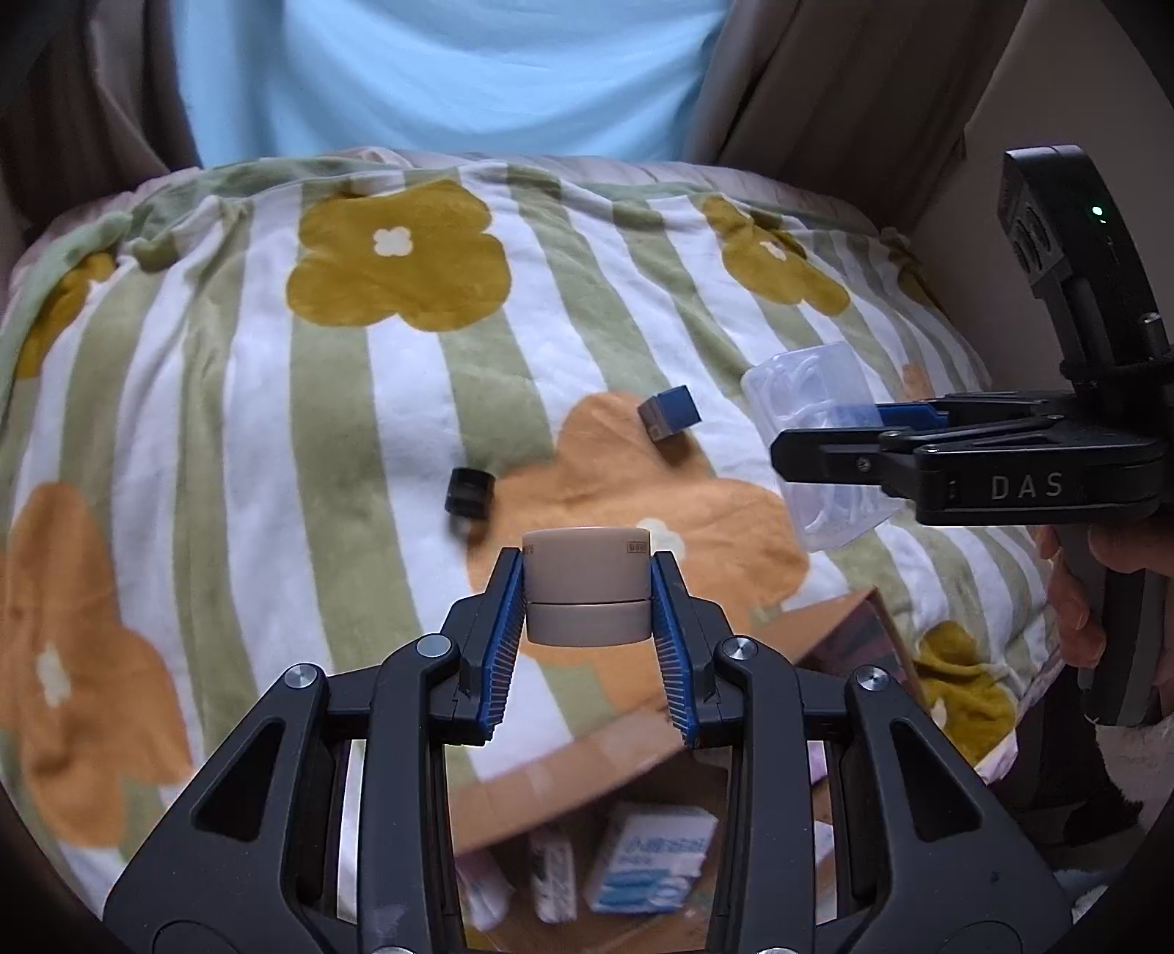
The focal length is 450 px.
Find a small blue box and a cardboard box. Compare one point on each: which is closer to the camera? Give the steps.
Small blue box: at (670, 413), depth ≈ 40.1 cm
Cardboard box: at (588, 778), depth ≈ 19.3 cm
Compare the depths: 19.3 < 40.1
Closer: cardboard box
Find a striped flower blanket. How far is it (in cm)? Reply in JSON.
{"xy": [243, 412], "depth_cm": 30.1}
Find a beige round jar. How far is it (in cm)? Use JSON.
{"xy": [589, 595], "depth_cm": 10.5}
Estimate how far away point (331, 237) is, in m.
0.413
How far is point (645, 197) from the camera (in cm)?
62.6
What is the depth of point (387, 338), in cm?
38.5
